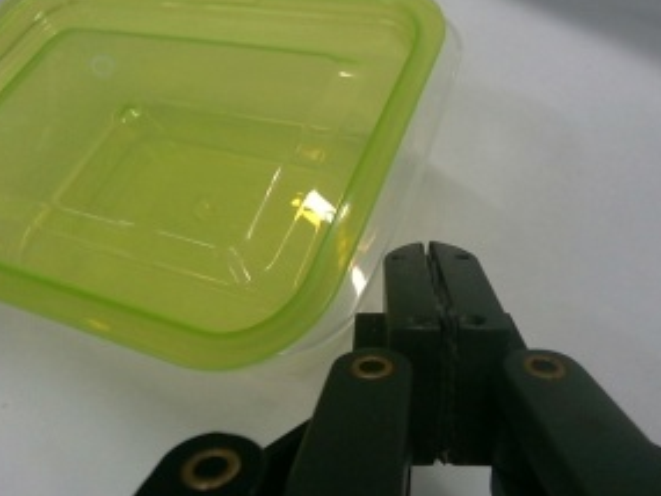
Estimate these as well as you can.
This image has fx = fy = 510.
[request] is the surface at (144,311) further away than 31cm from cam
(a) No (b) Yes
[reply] a
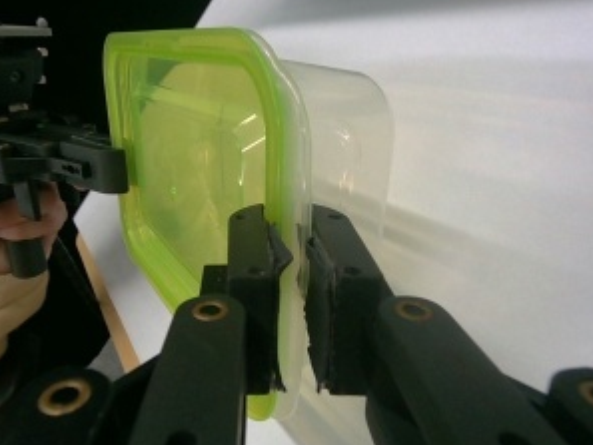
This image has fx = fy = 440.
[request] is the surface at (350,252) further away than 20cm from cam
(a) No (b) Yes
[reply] a
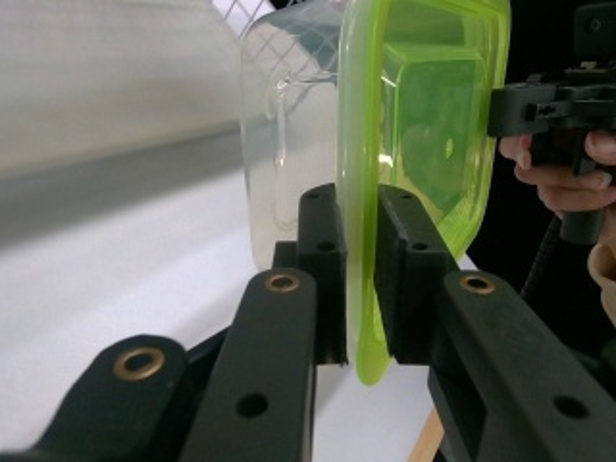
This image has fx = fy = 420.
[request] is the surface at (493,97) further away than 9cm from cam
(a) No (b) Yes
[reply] b
